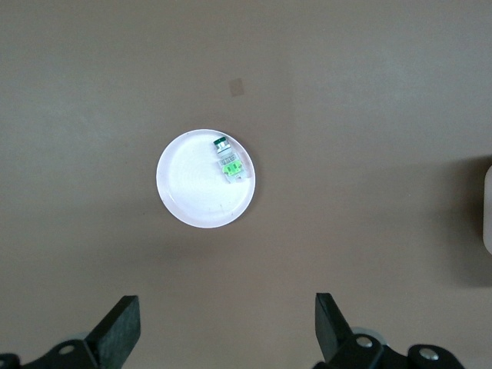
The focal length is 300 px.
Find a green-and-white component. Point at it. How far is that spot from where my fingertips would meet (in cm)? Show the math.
Where the fingertips would meet: at (229, 300), depth ≈ 16.4 cm
Green-and-white component: at (229, 161), depth ≈ 53.2 cm
Forward = object depth - fingertip depth = 53.2 - 16.4 = 36.8 cm
Right of the fingertips ≈ -2.3 cm
Down from the fingertips ≈ -10.9 cm
Total distance = √(forward² + right² + down²) = √(36.8² + (-2.3)² + (-10.9)²) = 38.4 cm
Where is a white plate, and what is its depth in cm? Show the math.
Location: (197, 192)
Opposite edges: (170, 143), (240, 214)
Span in the image = √((240 - 170)² + (214 - 143)²) = 100 px
Actual span ≈ 18.5 cm
Depth = focal length · actual span / span in the image = 300 · 18.5 / 100 = 55.5 cm
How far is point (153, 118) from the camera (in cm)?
55.4
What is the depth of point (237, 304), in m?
0.607
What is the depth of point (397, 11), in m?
0.505
